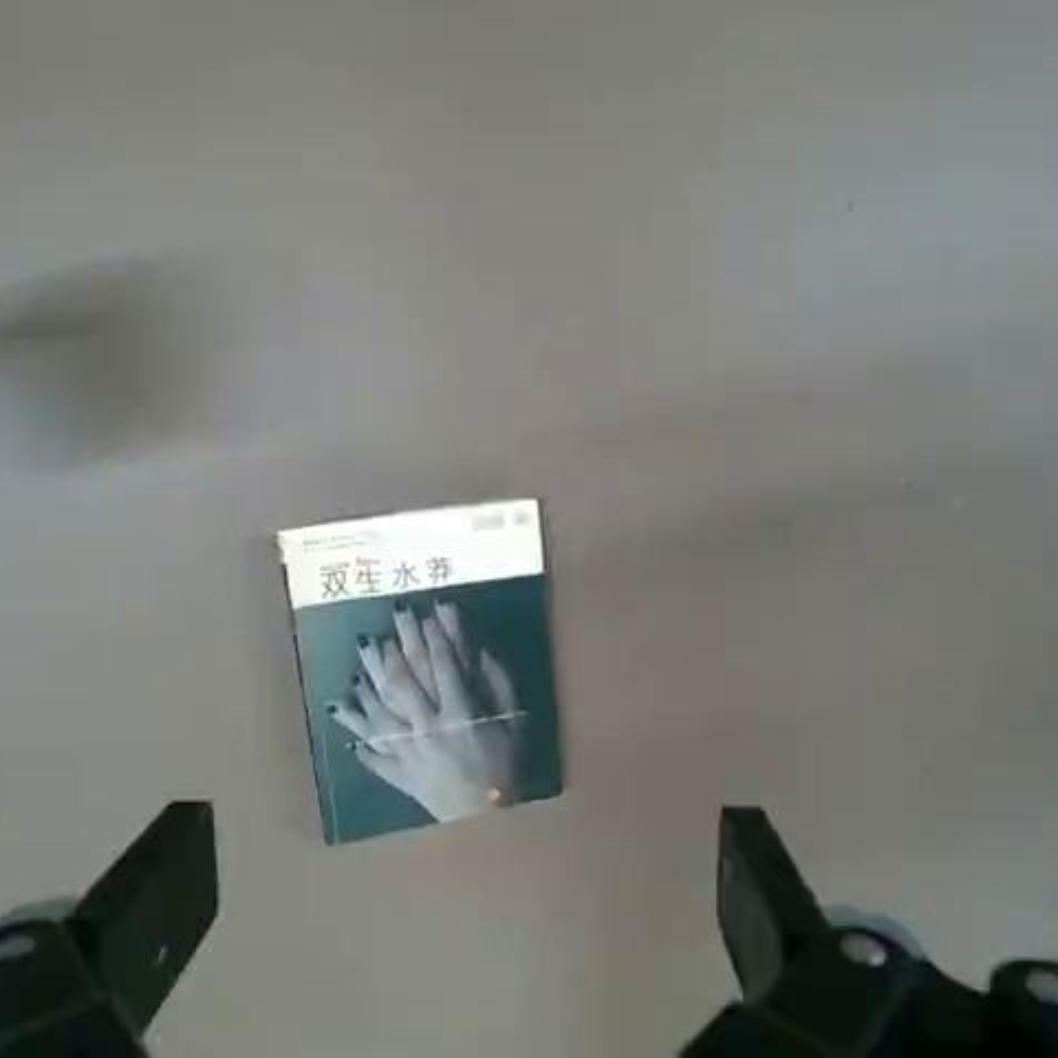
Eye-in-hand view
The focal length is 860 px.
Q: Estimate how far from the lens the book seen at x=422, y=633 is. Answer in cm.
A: Approx. 55.7 centimeters
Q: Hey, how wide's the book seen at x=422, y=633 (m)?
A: Approx. 0.164 meters
